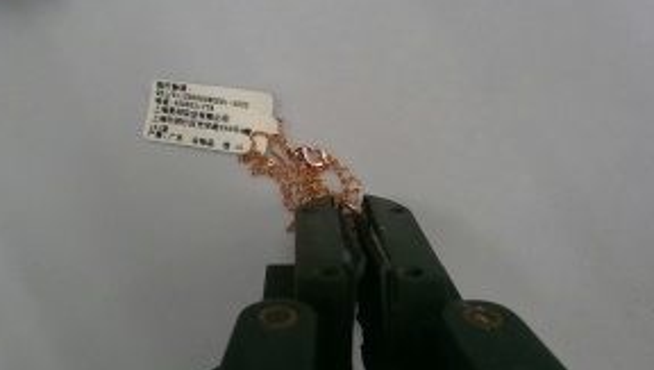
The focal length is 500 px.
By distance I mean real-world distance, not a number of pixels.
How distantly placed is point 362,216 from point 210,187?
3.6 centimetres

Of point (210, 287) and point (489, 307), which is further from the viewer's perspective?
point (210, 287)

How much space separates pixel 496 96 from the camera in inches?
4.70

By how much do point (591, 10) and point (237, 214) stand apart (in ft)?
0.32

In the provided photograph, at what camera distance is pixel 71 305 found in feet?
0.36

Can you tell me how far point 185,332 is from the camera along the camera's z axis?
0.362 ft

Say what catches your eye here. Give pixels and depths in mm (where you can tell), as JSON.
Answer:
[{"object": "thin rose-gold chain", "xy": [300, 171]}, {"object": "white printed tag", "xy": [205, 114], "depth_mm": 117}]

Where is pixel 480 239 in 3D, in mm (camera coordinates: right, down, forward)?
(35, 13, 114)

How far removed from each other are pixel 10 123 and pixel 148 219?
42 mm

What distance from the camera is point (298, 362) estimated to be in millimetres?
61

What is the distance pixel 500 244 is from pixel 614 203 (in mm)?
28

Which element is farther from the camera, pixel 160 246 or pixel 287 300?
pixel 160 246

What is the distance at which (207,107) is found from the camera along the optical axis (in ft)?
0.39

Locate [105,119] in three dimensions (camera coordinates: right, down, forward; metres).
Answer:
(-0.054, -0.016, 0.118)

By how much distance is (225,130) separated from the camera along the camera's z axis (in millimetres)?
117

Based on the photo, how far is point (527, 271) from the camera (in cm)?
11.3

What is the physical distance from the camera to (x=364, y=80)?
0.394 feet
